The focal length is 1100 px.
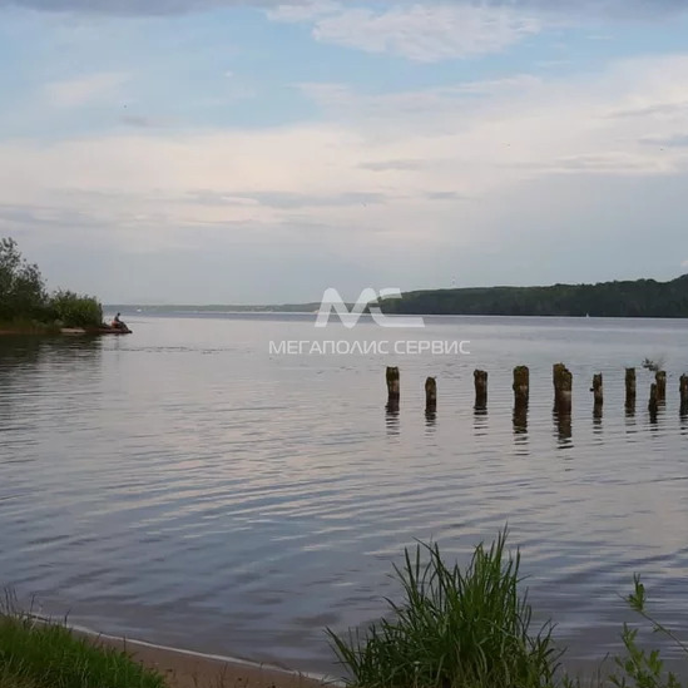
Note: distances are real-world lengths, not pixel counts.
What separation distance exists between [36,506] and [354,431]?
13.2 m

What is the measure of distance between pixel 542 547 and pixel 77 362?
49150 millimetres

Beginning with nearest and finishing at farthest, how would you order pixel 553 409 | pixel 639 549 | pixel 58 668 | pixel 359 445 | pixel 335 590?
pixel 58 668, pixel 335 590, pixel 639 549, pixel 359 445, pixel 553 409

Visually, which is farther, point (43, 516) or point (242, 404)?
point (242, 404)

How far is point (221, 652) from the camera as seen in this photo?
10231mm

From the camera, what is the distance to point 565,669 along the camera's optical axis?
931 cm

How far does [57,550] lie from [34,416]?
58.9 feet

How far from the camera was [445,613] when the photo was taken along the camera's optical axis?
7.98m

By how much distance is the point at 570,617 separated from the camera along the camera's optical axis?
444 inches

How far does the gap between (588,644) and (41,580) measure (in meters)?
6.24

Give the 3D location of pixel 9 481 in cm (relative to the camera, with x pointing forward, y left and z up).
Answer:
(2001, 601, -248)

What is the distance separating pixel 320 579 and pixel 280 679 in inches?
151

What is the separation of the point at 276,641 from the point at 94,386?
34.8 m

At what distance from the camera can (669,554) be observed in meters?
14.7

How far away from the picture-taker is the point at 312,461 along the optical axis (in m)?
23.5

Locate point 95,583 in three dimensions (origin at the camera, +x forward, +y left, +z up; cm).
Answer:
(1277, 284, -275)

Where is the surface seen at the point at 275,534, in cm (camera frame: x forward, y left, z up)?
(1554, 96, -267)

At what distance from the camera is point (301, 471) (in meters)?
21.9

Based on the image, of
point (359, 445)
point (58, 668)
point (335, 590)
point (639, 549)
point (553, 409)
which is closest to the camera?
point (58, 668)

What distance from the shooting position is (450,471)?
22.5 metres

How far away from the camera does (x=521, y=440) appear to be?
28.2 metres

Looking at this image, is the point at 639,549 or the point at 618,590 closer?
the point at 618,590

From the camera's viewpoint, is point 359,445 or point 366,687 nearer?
point 366,687
